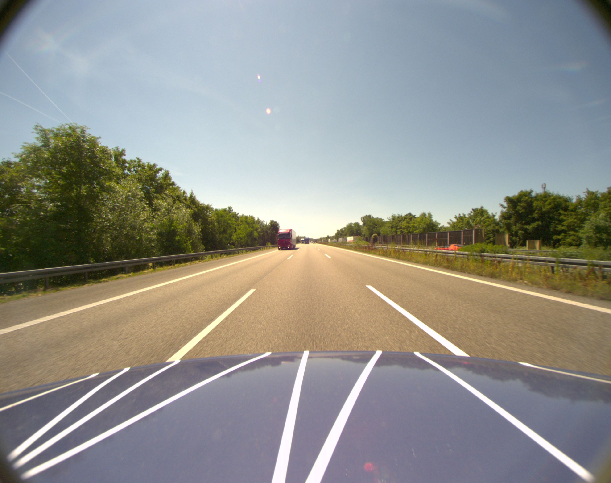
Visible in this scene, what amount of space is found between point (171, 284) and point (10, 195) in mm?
13858

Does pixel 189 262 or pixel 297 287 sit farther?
pixel 189 262

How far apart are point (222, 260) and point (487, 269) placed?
1910 centimetres

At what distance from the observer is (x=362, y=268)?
39.6ft

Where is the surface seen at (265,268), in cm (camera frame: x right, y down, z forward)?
(-257, 154, 1334)

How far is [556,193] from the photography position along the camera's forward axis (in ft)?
99.6

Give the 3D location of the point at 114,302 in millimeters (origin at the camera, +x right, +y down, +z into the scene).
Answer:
(-5643, 1715, 6296)

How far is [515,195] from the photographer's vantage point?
32.4 m

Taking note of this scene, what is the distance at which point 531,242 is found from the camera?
28044mm

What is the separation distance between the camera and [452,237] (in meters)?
43.0

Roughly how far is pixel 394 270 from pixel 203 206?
82.9 ft

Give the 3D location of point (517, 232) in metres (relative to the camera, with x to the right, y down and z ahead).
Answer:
(31.54, -1.76, 32.10)

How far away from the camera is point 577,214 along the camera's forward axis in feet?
86.7

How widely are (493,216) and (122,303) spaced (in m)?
57.3

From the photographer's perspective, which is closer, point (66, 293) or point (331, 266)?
point (66, 293)

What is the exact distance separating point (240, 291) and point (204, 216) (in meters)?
23.0

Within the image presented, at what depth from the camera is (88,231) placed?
1179 cm

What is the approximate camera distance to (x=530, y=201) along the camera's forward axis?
101 feet

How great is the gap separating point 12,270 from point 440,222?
251ft

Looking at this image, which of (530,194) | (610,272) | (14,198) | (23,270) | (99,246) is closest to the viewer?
(610,272)

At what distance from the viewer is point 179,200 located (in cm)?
2645

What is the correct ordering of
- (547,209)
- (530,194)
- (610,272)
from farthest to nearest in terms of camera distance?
(530,194) → (547,209) → (610,272)

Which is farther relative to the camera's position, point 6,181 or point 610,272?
point 6,181
